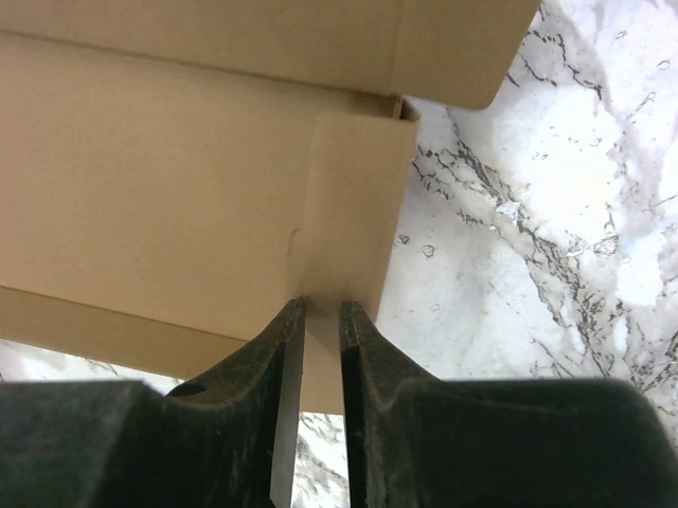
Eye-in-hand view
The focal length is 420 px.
Question: Within the frame, could more equal-width items be lined up side by side to the right of the box at pixel (182, 195) than to its left? Format: JSON
Answer: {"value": "yes"}

Question: Should a rope on the box at pixel (182, 195) be pulled rightwards to centre it in the frame? Format: JSON
Answer: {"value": "yes"}

